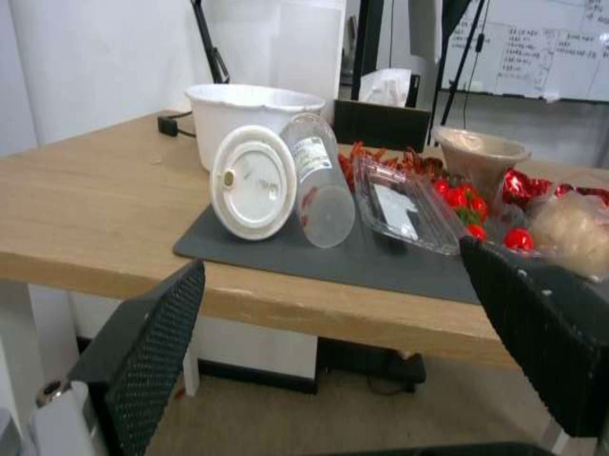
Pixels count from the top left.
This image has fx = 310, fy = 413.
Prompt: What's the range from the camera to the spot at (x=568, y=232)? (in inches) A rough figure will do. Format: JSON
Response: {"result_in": 12}

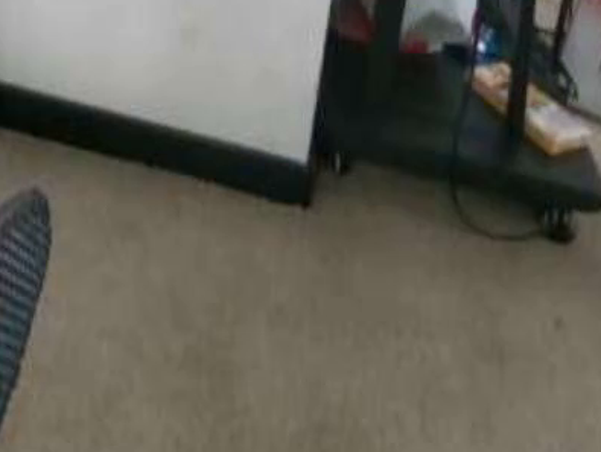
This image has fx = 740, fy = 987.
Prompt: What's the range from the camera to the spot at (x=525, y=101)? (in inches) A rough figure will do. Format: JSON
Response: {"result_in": 40}

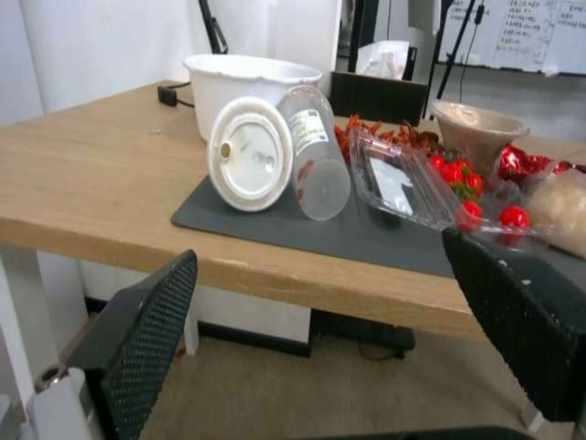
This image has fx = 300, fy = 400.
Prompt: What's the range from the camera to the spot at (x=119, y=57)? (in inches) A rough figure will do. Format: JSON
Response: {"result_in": 32}

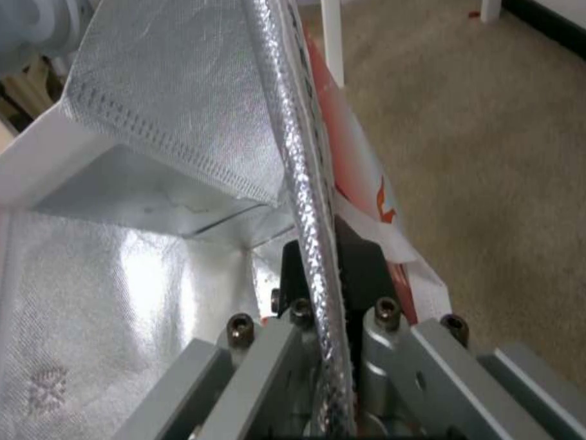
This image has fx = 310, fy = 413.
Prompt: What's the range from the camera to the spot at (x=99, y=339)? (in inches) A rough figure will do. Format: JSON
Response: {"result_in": 8}

